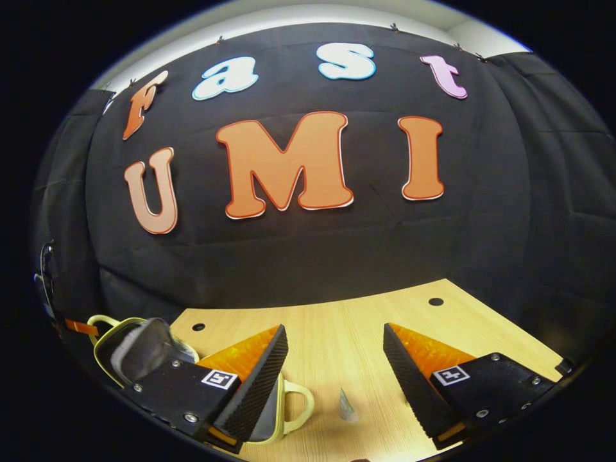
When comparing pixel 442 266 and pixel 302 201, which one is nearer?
pixel 302 201

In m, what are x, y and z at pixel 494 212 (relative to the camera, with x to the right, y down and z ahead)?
(0.768, -0.100, 0.594)

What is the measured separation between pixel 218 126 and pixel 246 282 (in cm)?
56.7

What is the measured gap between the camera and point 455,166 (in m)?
0.540

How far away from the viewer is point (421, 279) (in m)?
0.689

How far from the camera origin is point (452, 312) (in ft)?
1.625

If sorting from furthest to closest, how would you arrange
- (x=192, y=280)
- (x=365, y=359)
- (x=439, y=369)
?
(x=192, y=280) > (x=365, y=359) > (x=439, y=369)

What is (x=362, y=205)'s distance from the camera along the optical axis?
1.906ft

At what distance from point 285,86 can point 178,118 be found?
357mm

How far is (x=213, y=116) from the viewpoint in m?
0.476

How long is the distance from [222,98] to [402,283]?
94.5 cm

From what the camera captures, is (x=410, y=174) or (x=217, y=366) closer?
(x=217, y=366)

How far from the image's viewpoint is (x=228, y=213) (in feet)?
1.885

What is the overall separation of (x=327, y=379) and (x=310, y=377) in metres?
0.041

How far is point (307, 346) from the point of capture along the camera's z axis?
0.496 meters

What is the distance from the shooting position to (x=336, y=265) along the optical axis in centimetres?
65.0

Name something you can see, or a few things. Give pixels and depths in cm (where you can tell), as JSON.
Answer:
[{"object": "bare table", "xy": [353, 308], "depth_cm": 65.2}, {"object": "suitcase", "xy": [129, 346]}]

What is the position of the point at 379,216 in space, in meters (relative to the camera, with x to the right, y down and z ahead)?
(0.215, -0.051, 0.595)
